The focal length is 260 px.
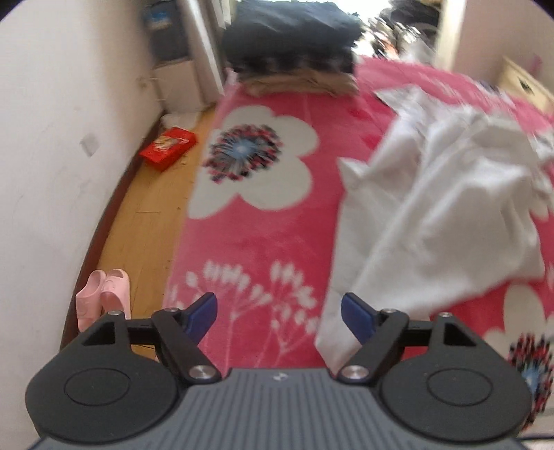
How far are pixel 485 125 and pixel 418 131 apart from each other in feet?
0.477

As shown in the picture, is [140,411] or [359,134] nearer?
[140,411]

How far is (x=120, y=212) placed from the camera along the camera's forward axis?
39.75 inches

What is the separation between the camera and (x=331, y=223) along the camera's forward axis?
0.995 feet

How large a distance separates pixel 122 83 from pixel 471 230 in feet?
4.621

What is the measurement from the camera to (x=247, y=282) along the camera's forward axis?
27.2 cm

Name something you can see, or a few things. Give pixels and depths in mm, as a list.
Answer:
- pink bed [262, 242]: 297 mm

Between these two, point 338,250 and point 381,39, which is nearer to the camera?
point 338,250

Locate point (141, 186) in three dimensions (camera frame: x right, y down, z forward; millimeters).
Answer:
(-660, -243, 1085)

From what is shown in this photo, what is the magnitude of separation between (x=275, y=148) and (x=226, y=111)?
0.564 ft

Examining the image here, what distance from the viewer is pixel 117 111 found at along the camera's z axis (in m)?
0.940

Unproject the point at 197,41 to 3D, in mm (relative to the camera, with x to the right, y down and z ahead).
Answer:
(-441, -1040, 1032)

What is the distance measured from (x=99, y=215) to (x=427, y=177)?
1139 mm

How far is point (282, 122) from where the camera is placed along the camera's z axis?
0.421 m

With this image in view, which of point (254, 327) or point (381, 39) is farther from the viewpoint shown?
point (381, 39)

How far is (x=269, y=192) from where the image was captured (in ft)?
1.104

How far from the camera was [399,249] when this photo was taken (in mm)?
250

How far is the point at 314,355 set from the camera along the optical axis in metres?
0.225
